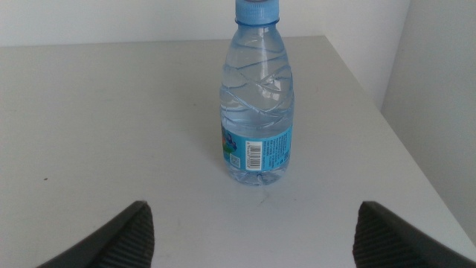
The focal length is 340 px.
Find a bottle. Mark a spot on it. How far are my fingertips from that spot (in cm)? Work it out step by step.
Where the fingertips would meet: at (256, 223), depth ≈ 11.9 cm
Bottle: at (256, 105), depth ≈ 26.6 cm
Forward = object depth - fingertip depth = 26.6 - 11.9 = 14.7 cm
Right of the fingertips ≈ 0.8 cm
Down from the fingertips ≈ -5.4 cm
Distance = √(forward² + right² + down²) = √(14.7² + 0.8² + (-5.4)²) = 15.7 cm
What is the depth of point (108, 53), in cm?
57.2
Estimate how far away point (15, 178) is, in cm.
33.2
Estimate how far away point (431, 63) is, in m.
0.574
